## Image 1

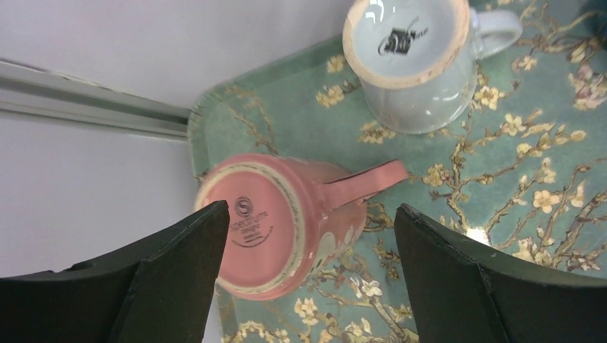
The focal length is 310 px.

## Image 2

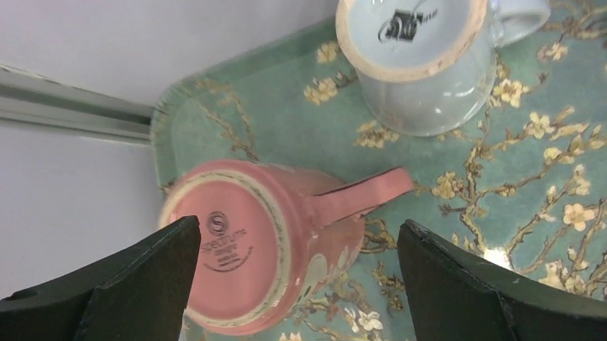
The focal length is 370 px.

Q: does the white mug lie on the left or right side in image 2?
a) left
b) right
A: b
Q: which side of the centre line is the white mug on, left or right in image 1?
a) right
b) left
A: a
